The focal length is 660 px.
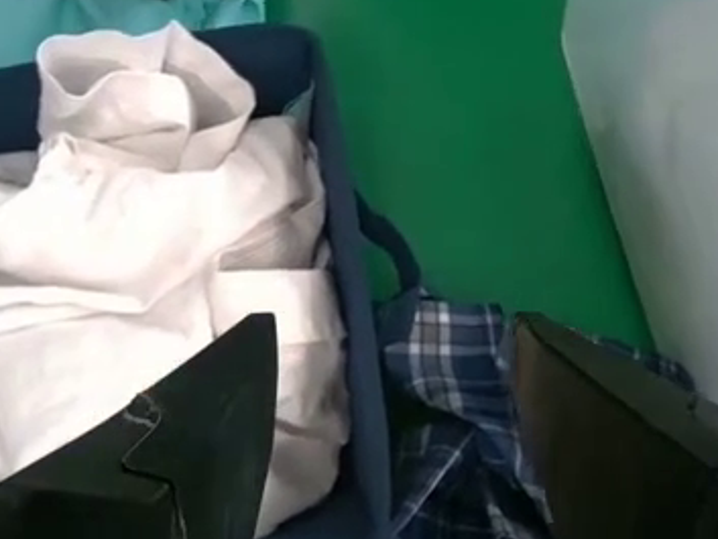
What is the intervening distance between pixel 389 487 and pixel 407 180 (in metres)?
0.23

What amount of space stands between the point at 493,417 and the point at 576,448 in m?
0.26

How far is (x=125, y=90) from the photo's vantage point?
353 mm

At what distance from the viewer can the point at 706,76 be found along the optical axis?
238 millimetres

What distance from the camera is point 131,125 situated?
0.36 metres

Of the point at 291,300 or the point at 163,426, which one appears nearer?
the point at 163,426

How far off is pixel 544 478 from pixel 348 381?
0.26 meters

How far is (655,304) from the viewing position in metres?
0.39

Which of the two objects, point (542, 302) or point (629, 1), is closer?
point (629, 1)

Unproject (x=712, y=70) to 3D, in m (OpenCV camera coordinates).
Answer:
(0.125, -0.071, 0.231)

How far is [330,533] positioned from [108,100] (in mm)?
254

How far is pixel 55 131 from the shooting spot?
0.37 metres

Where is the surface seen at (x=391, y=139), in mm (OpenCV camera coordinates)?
(24, -96, 483)

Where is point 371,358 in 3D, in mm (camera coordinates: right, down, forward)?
(6, 43, 323)

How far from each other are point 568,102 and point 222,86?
254 mm

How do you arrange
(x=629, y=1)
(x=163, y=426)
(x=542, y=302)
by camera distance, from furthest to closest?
(x=542, y=302), (x=629, y=1), (x=163, y=426)

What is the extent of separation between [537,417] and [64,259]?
29.3cm

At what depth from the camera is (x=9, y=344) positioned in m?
0.32

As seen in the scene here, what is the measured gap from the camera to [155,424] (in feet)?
0.22

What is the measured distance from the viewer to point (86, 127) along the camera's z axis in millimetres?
363

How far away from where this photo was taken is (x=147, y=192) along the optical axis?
338 mm

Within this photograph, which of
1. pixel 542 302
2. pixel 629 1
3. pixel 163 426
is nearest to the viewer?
pixel 163 426

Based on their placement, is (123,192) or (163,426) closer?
(163,426)
